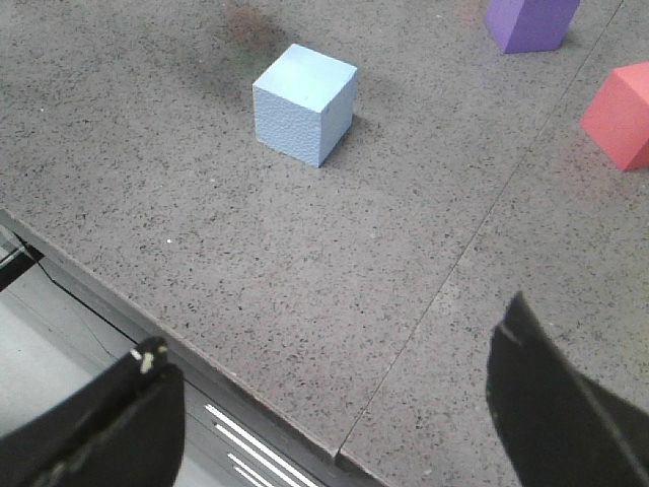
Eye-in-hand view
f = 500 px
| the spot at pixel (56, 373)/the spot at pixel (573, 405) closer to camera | The spot at pixel (573, 405) |
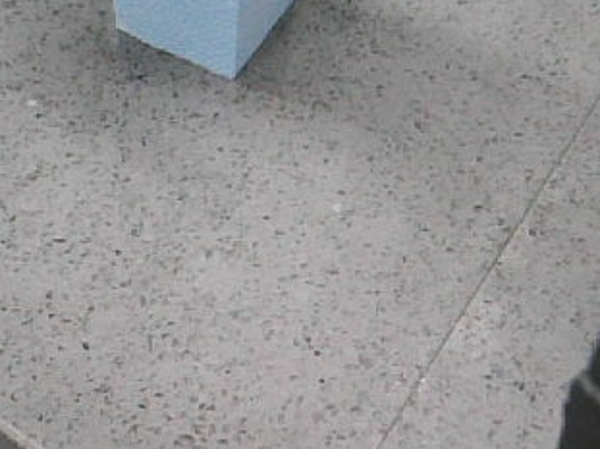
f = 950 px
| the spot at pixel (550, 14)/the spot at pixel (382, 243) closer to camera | The spot at pixel (382, 243) |
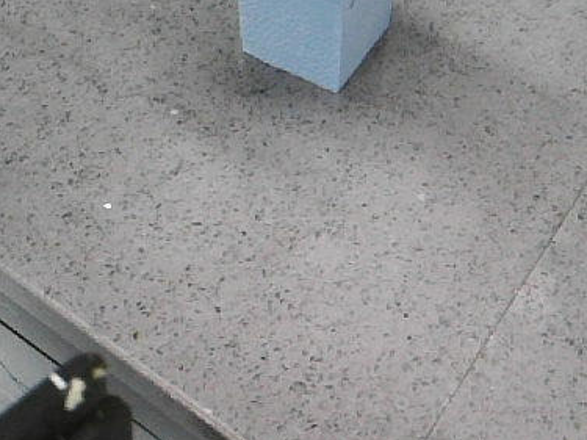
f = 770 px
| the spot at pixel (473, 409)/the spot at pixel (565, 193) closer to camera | The spot at pixel (473, 409) |
